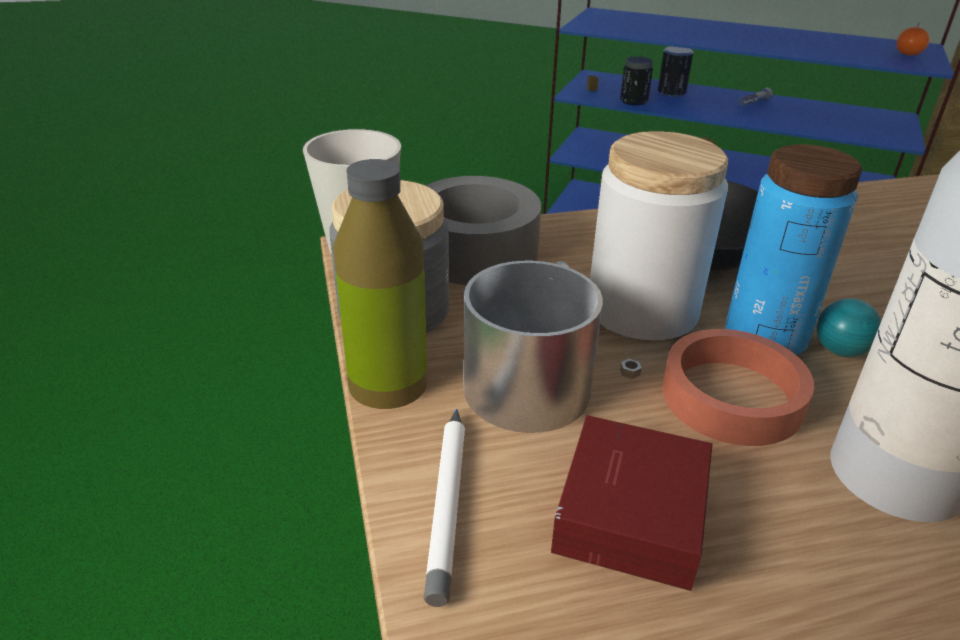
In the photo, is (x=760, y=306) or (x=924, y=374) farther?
(x=760, y=306)

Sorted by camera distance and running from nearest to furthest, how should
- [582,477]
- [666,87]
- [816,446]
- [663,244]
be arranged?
[582,477] → [816,446] → [663,244] → [666,87]

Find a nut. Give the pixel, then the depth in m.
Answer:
(630,368), 0.530 m

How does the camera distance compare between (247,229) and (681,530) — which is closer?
(681,530)

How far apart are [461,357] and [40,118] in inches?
108.17

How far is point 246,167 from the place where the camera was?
7.698ft

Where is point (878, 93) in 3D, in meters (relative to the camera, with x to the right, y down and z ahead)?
(1.638, -0.931, 3.063)

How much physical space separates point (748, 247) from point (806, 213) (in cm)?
5.3

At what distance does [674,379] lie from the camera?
0.483m

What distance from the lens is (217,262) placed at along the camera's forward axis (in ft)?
6.118

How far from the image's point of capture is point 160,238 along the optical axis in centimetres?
196.1

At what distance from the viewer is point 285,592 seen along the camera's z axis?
1.093 meters

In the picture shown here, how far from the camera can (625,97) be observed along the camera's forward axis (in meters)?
1.859

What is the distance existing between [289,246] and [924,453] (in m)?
1.726

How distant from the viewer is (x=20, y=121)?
264.3 cm

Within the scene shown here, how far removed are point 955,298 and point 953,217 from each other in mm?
39

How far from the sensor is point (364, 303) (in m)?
0.444

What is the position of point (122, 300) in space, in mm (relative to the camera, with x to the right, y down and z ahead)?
(-824, -45, 1718)
